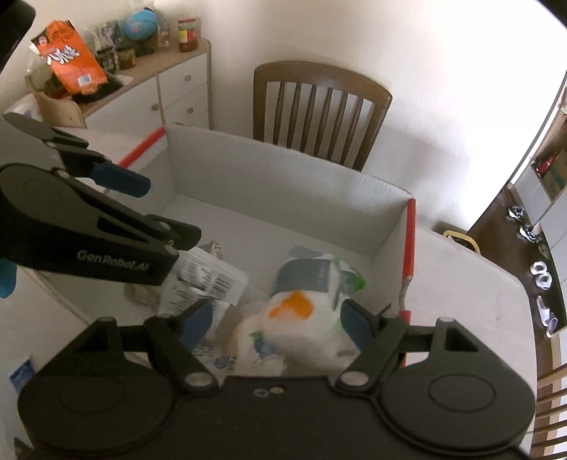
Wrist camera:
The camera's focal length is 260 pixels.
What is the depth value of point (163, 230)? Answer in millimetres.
123 mm.
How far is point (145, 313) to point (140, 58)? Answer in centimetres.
97.7 cm.
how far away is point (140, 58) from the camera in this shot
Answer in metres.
0.708 m.
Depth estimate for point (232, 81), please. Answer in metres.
0.887 m.
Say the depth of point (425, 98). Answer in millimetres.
695 mm.
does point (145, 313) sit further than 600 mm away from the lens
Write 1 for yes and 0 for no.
0
